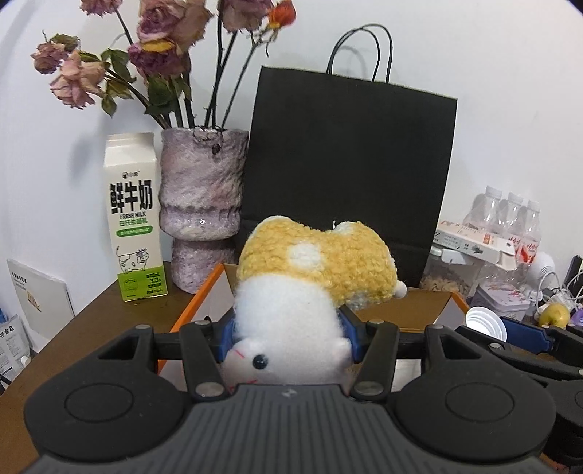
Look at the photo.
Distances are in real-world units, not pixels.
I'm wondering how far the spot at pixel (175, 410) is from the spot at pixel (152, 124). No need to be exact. 50 cm
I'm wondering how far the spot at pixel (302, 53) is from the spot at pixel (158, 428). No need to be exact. 47 cm
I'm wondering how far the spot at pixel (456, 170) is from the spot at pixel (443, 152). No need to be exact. 16 cm
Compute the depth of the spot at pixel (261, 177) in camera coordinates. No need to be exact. 33 cm
